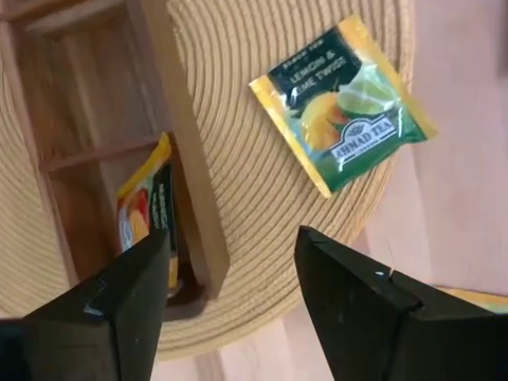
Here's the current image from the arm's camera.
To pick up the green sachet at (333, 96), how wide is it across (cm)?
6.5
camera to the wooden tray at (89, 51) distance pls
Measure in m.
0.204
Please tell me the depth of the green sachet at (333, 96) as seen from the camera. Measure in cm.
18.2
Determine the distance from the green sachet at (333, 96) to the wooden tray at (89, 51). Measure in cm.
14.3
